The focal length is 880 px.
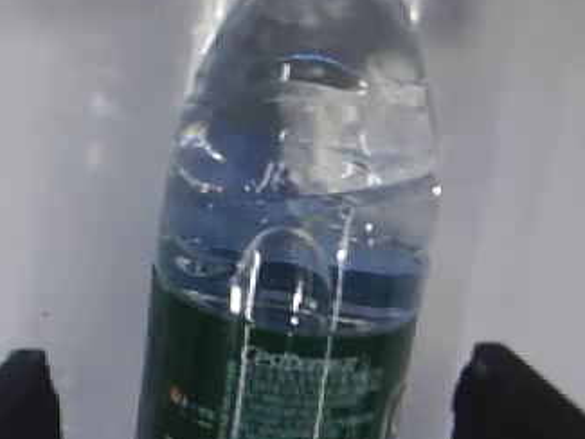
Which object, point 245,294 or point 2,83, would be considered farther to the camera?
point 2,83

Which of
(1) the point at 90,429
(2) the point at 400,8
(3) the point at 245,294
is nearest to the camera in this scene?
(3) the point at 245,294

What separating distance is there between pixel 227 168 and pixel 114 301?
3.15 inches

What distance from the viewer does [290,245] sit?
17.3 cm

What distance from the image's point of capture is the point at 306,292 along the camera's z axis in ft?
0.571

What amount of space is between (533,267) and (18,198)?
0.442 feet

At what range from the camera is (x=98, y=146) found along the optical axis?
227mm

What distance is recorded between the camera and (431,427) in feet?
0.790

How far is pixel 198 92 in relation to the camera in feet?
0.610

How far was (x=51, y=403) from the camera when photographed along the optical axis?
0.113 meters

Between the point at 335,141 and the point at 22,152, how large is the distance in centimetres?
9.7

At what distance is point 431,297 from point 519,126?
1.93 inches

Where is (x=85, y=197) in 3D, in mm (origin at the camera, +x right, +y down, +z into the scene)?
(-55, -6, 231)

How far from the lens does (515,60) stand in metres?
0.212

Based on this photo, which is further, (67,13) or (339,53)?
(67,13)

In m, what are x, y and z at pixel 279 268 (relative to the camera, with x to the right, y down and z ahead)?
(-0.002, 0.010, 0.173)

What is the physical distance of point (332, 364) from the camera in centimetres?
17.7

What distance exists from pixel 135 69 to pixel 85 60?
0.043ft

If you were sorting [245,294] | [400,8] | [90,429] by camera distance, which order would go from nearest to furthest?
[245,294]
[400,8]
[90,429]

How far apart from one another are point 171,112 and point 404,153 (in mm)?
66

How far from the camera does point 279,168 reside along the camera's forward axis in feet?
0.562

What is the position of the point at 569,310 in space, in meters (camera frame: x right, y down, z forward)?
(0.070, 0.023, 0.228)

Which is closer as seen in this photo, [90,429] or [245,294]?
[245,294]
